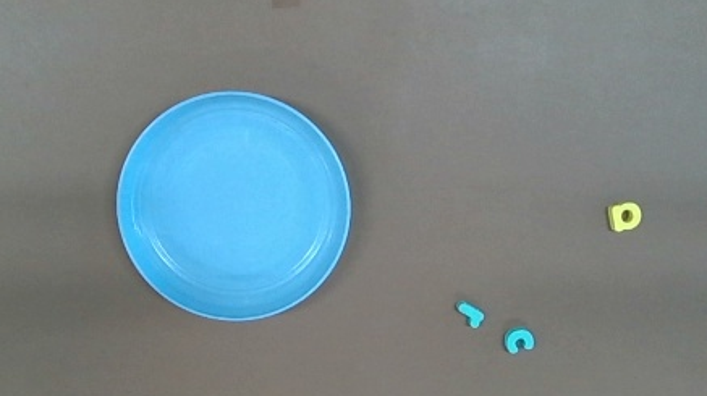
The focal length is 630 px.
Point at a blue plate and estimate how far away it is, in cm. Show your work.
Position in the image: (232, 198)
Edges: (117, 206), (350, 206)
Size in pixels = 350 - 117 = 233 px
Actual size ~ 19.7 cm
Depth = focal length * actual size / size in pixels = 630 * 19.7 / 233 = 53.3 cm
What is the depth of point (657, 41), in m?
0.53
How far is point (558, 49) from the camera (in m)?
0.53
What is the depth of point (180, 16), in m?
0.53
